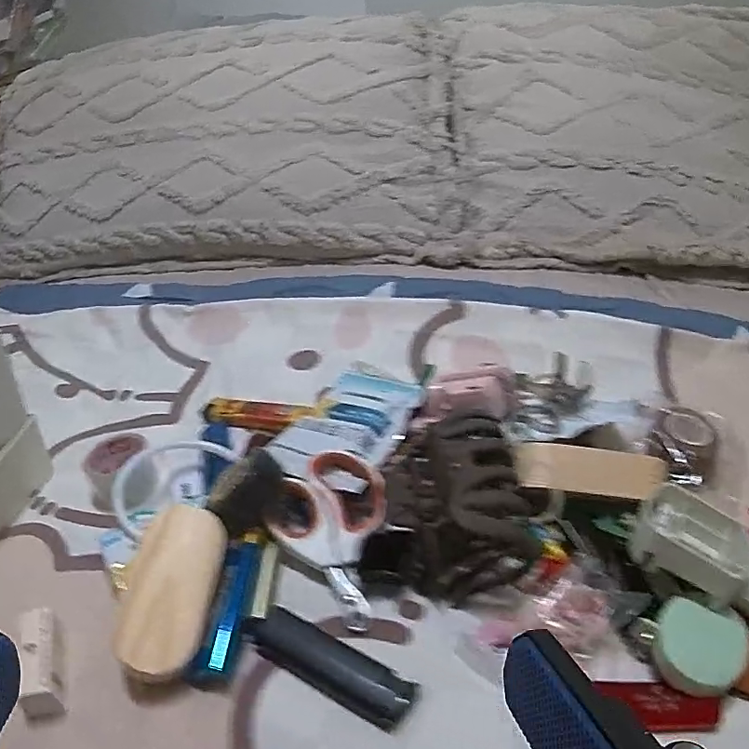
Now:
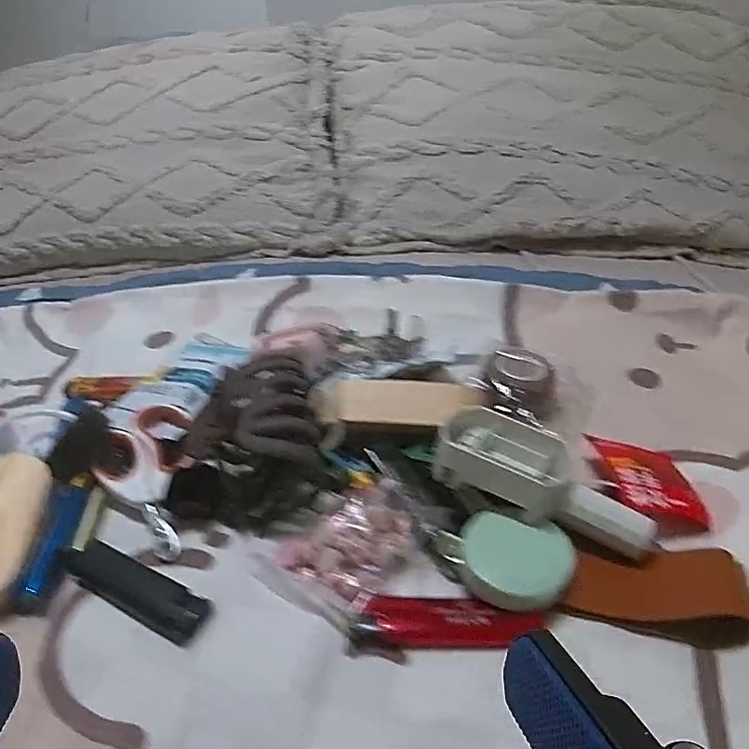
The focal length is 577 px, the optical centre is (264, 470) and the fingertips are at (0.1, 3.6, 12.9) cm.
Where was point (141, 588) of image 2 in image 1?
[339, 666]
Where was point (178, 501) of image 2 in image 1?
[372, 568]
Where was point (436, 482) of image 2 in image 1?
[633, 563]
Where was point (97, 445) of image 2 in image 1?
[270, 495]
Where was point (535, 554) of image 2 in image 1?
[719, 641]
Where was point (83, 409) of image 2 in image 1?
[244, 447]
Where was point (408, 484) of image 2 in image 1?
[602, 559]
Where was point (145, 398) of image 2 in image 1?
[313, 438]
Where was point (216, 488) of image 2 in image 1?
[415, 557]
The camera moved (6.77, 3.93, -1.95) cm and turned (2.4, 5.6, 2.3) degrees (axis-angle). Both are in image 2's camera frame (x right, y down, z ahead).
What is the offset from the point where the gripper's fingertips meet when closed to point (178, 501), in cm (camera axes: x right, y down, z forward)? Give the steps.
Same point in image 1: (372, 568)
Lens distortion: small
Without the rotation = (372, 568) rotated by (-2.4, -5.6, -2.3) degrees = (319, 588)
Disparity in x = 319 − 178 = 141 px
Pixels from centre = 319 − 264 = 55 px
Depth = (focal length × move right − pixels from centre × move ahead) ÷ disparity = (577 × 6.77 − 55 × (-1.95)) ÷ 141 = (3906.29 − (-107.25)) ÷ 141 = 4013.54 ÷ 141 = 28.5 cm
Right of the camera = (x − centre x) × depth ÷ focal length = (178 − 264) × 28.5 ÷ 577 = -4.2 cm
Down from the camera = (y − centre y) × depth ÷ focal length = (501 − 470) × 28.5 ÷ 577 = 1.5 cm
Offset = (right, down, depth) − fingertips = (-4.2, 1.5, 28.5) − (0.1, 3.6, 12.9) = (-4.3, -2.1, 15.6) cm
Between the fingers? no
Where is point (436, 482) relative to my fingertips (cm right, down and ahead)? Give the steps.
Same point in image 1: (633, 563)
Lens distortion: too large to triangulate
Estimated depth ≈ 25.2 cm
Right of the camera ≈ 7.8 cm
Down from the camera ≈ 0.5 cm
Offset = (right, down, depth) − fingertips = (7.8, 0.5, 25.2) − (0.1, 3.6, 12.9) = (7.7, -3.1, 12.3) cm
Between the fingers? no
